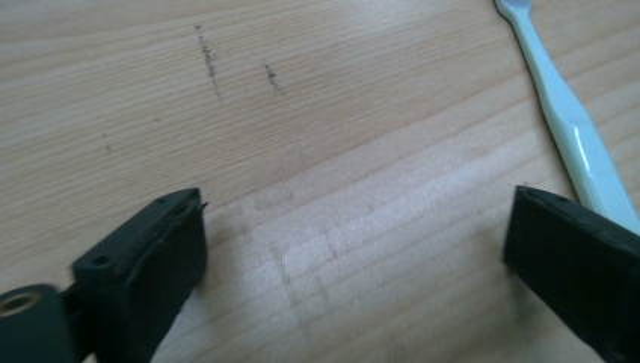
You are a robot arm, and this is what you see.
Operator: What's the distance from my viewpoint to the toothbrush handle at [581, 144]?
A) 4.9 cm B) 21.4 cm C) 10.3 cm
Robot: C) 10.3 cm
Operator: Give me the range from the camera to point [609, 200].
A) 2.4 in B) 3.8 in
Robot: B) 3.8 in
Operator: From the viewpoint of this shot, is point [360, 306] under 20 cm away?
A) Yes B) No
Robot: A) Yes
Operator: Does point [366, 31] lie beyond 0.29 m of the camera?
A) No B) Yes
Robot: A) No
